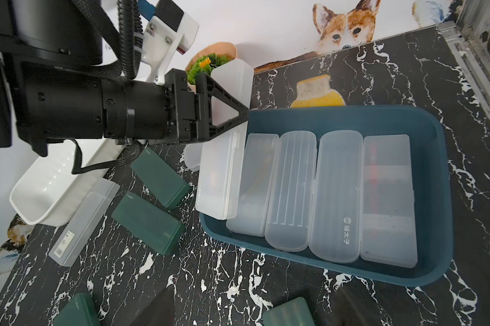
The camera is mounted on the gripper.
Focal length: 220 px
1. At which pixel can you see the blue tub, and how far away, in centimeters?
<432, 185>, 29.8 centimetres
